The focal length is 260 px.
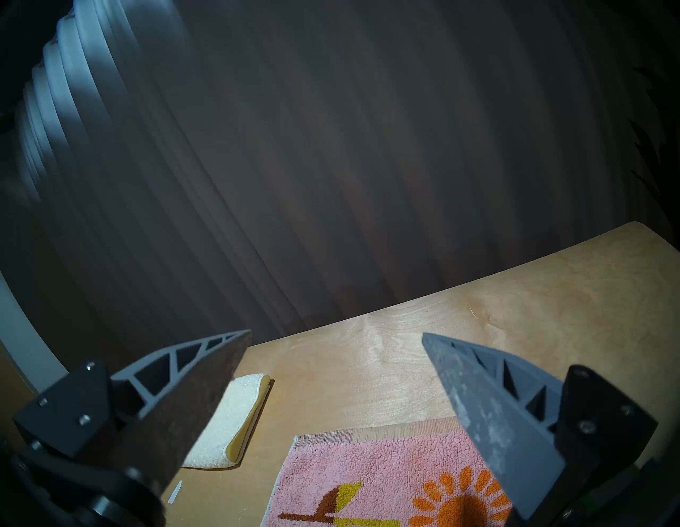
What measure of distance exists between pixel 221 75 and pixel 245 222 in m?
0.570

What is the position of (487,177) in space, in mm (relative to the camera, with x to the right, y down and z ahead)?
(500, -279, 806)

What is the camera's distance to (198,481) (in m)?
0.339

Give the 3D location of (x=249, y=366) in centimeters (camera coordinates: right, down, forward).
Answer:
(-19.7, 23.6, 56.6)

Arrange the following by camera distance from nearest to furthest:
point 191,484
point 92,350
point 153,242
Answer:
point 191,484 → point 153,242 → point 92,350

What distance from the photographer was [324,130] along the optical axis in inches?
33.58

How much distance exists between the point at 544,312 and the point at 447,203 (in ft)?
2.075

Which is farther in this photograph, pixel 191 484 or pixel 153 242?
pixel 153 242

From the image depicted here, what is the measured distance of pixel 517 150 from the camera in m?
0.743

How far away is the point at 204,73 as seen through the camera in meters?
0.840

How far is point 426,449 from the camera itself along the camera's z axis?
24.5 centimetres

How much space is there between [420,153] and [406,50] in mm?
316

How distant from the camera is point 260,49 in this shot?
2.520 feet

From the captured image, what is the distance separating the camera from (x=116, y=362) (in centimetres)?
174.8

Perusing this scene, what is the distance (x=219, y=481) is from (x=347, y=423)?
22.0cm

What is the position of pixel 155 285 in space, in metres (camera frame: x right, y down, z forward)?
(-1.059, 0.140, 1.414)

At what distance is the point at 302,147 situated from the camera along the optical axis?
89.6 centimetres

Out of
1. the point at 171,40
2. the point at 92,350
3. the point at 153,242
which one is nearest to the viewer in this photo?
the point at 171,40

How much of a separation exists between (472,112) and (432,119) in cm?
12.5

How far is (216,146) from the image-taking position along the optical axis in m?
0.964

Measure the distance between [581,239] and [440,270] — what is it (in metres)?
0.543

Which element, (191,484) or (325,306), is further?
(325,306)
